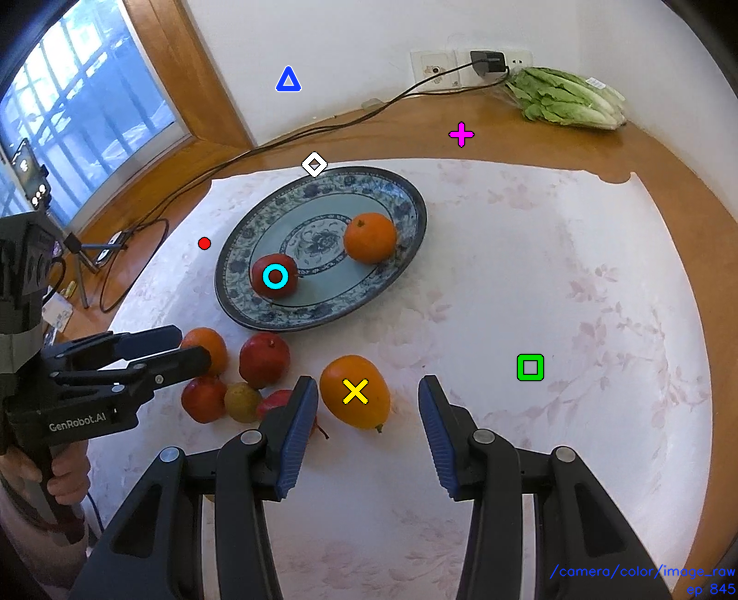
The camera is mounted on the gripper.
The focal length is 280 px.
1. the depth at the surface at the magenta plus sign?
About 0.300 metres.
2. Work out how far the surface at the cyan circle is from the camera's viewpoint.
It's about 0.176 metres away.
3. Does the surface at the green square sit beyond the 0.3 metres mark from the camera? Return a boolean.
false
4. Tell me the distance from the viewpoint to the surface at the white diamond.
That's 0.335 metres.
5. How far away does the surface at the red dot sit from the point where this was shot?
0.280 metres.
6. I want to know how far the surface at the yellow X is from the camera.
The surface at the yellow X sits about 0.128 metres away.
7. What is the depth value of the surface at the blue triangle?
The surface at the blue triangle sits about 0.361 metres away.
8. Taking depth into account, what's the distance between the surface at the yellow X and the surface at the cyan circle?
It's about 0.094 metres.
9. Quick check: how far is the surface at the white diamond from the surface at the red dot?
Straight line: 0.174 metres.
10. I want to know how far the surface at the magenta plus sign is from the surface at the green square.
Estimated: 0.307 metres.
